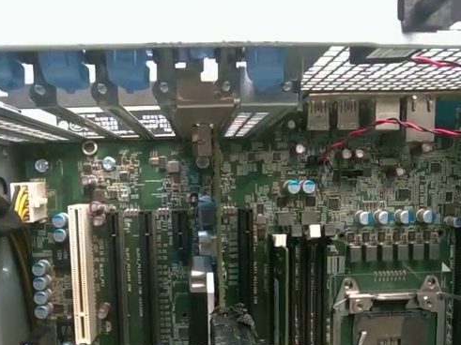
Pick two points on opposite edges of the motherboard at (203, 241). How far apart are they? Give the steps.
True span: about 27.5 cm
Opposite edges: (33, 236), (456, 250)
Span in the image = sqrt((456 - 33)^2 + (250 - 236)^2) = 423 px
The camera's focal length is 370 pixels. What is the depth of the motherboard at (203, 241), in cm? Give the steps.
Distance from the camera = focal length * true span / span in the image = 370 * 27.5 / 423 = 24.1 cm
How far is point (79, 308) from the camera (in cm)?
22.6
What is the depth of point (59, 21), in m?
0.080
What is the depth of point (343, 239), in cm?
23.9
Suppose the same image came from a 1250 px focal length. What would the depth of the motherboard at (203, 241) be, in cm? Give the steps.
Distance from the camera = focal length * true span / span in the image = 1250 * 27.5 / 423 = 81.3 cm
